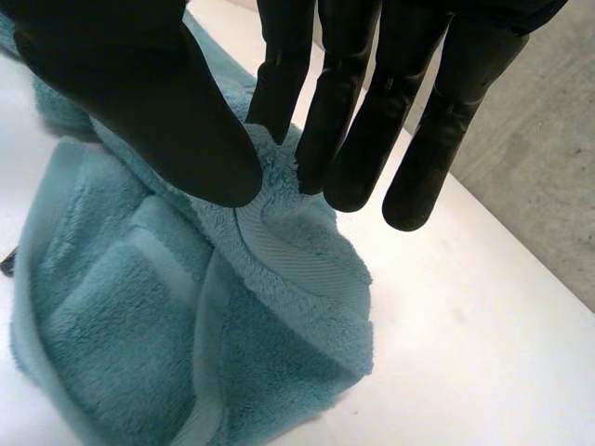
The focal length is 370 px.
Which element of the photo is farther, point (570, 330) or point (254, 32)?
point (254, 32)

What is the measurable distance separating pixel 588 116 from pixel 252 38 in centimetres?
56.0

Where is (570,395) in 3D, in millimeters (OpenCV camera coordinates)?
(288, 183, 379)

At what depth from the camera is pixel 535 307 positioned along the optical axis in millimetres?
478

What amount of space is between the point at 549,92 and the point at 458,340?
17.41 inches

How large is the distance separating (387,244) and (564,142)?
36.6cm

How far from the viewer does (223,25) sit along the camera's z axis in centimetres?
64.5

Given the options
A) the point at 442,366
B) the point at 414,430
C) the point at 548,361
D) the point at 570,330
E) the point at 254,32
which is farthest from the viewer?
the point at 254,32

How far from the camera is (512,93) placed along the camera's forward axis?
1.968 feet

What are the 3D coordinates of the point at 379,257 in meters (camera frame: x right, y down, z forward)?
(0.093, 0.041, 0.398)

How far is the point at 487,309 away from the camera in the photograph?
42.4 cm

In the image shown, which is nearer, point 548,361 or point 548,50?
point 548,361

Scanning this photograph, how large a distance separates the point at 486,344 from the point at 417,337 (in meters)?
0.092

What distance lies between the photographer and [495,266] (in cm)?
51.1

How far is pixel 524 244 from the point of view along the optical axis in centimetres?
60.2

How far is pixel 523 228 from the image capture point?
603 mm

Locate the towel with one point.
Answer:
[140, 345]

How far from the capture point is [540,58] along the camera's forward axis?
56.9 cm
